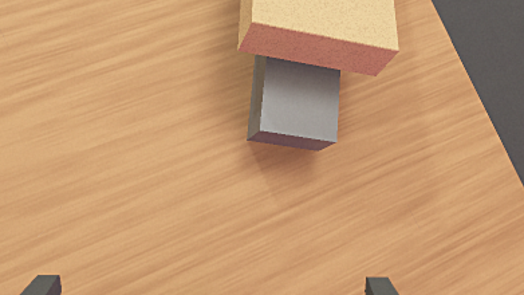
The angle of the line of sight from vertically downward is 19 deg.
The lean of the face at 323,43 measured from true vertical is 13 deg.
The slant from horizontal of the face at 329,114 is 0 deg.
